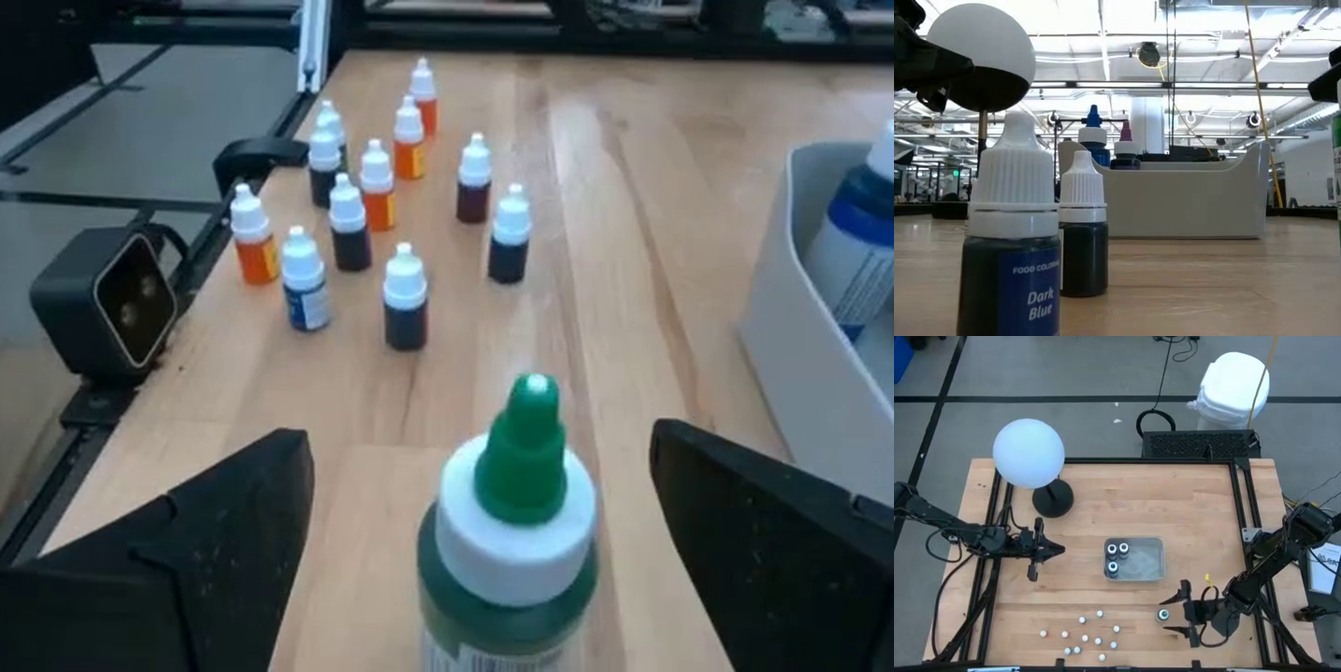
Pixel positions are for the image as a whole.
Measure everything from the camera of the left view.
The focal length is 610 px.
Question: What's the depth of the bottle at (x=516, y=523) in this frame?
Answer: 95 mm

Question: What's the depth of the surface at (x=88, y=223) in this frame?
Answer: 1830 mm

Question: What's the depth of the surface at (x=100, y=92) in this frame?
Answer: 2614 mm

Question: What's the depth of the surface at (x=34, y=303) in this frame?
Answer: 211 mm

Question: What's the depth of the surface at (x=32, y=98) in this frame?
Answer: 2320 mm

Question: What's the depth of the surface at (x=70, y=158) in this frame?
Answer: 2137 mm

